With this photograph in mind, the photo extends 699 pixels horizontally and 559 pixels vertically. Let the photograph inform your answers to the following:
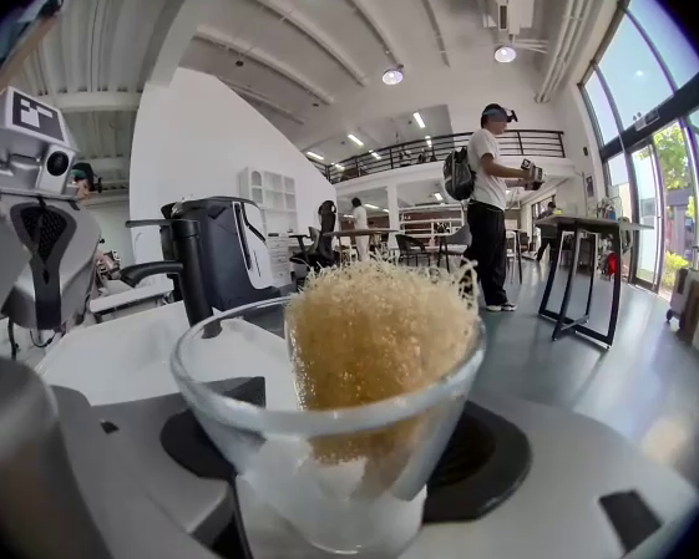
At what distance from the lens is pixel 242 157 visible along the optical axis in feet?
7.854

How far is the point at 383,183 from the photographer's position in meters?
5.467

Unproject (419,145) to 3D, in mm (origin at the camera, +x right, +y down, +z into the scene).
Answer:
(2234, -4234, 5104)

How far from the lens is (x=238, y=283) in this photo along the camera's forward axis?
1.362 meters

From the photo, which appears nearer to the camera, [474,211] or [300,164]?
[474,211]

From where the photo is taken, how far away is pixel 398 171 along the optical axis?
201.54 inches

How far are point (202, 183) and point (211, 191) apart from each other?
15.8 centimetres

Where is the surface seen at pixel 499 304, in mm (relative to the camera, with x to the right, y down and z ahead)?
(1252, 198, 1353)

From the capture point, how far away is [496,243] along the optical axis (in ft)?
3.998

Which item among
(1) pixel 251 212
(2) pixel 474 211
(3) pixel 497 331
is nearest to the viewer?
(3) pixel 497 331

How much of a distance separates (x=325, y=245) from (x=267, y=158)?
2.037 metres

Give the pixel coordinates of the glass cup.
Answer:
[226,391]

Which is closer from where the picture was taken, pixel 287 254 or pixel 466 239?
pixel 466 239

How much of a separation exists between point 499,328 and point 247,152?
3.797m

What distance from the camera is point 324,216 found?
230.3 cm

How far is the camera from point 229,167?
7.384 ft

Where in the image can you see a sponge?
(374, 335)

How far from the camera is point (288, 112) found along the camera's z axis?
17.263 feet

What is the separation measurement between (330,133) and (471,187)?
668.1 cm
